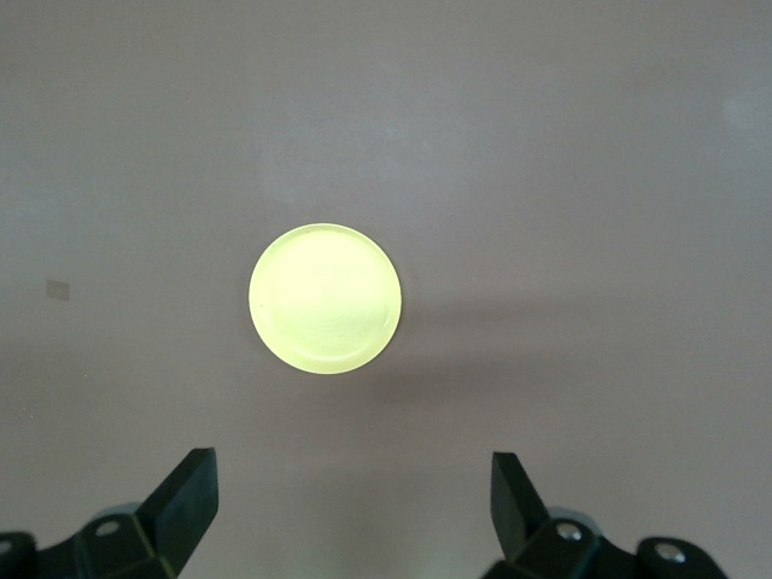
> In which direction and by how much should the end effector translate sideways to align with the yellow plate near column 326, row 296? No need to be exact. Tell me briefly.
0.06 m to the left.
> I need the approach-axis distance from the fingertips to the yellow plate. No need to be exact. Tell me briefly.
Roughly 0.42 m.
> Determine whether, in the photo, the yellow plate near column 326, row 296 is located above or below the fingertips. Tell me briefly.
The yellow plate near column 326, row 296 appears above the fingertips in the photo.
